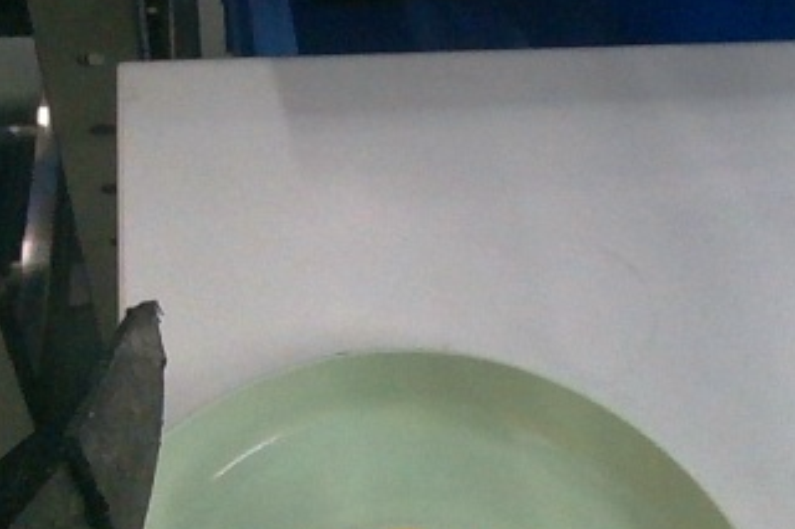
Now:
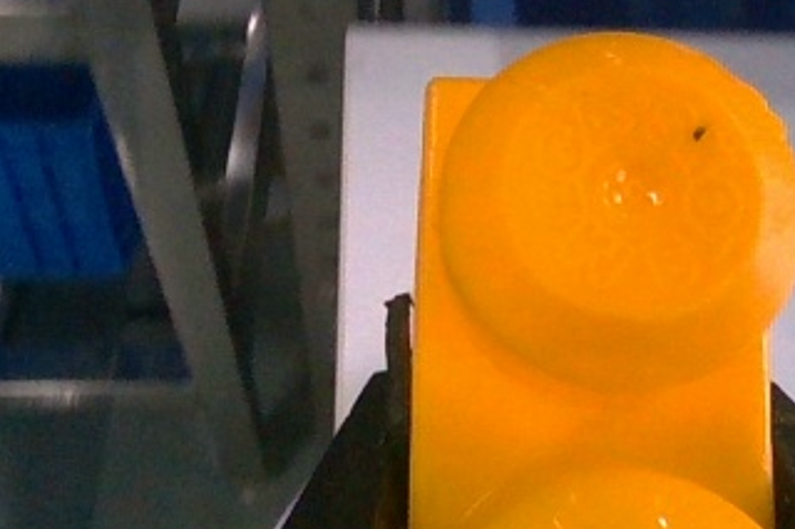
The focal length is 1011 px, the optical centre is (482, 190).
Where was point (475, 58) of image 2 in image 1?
[256, 88]
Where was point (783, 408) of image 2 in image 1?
on the gripper
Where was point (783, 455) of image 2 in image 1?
on the gripper
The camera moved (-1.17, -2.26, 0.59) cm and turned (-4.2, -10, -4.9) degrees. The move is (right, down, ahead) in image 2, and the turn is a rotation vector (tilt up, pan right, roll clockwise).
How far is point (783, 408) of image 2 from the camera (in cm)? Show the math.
Match in image 1: it moves with the camera, so can't triangulate
Depth by eye ≈ 8.7 cm
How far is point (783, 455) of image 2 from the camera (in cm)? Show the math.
Match in image 1: it moves with the camera, so can't triangulate
Depth by eye ≈ 8.2 cm
